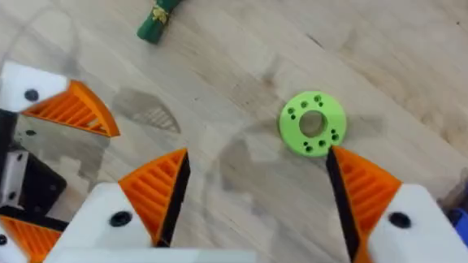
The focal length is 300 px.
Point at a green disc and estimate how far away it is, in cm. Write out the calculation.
Location: (312, 122)
Edges: (289, 147), (336, 100)
Span in the image = sqrt((336 - 289)^2 + (147 - 100)^2) = 66 px
Real span: about 8.8 cm
Depth = focal length * real span / span in the image = 300 * 8.8 / 66 = 40.0 cm
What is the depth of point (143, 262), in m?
0.103
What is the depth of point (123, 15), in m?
0.422
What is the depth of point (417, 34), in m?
0.405
